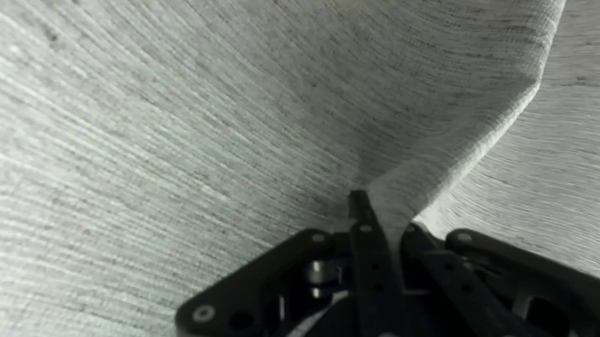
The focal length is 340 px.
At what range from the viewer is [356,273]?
0.313 feet

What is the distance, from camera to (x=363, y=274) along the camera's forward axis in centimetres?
9.4

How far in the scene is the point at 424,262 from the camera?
0.328 ft

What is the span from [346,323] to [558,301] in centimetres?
6.2

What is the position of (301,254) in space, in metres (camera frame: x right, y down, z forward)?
(0.000, 0.027, 0.110)

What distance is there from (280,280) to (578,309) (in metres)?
0.080

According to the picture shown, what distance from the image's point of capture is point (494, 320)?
75 mm

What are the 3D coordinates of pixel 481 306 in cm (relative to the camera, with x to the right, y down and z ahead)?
(4.2, 3.2, 8.0)

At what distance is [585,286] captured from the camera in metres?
0.095

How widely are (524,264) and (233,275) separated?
87 millimetres

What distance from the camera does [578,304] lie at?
91mm

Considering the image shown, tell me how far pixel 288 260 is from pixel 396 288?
0.034 m

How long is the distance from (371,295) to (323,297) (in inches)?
1.56

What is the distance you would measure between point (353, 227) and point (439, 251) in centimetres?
3.3

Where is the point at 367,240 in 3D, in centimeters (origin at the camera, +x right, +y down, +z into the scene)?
(2.2, 2.4, 11.5)

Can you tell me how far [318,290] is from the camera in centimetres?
12.1

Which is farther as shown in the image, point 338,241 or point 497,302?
point 338,241

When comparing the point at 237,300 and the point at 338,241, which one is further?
the point at 338,241

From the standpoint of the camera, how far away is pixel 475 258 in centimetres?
11.3

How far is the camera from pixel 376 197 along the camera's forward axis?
0.514 ft
